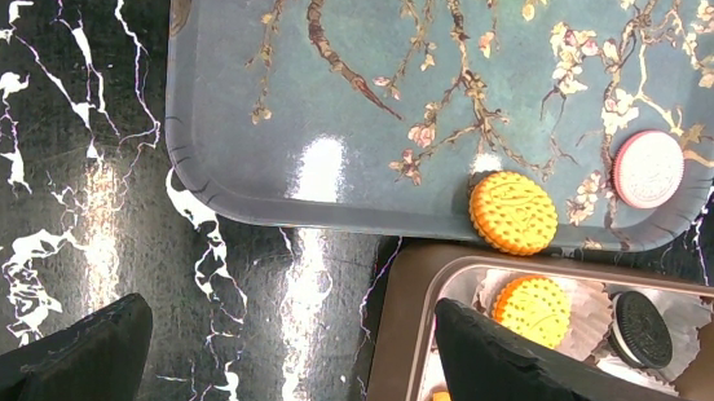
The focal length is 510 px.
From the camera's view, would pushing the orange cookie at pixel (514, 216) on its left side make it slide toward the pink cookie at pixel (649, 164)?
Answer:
Yes.
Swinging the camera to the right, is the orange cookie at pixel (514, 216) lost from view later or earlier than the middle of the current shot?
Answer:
Later.
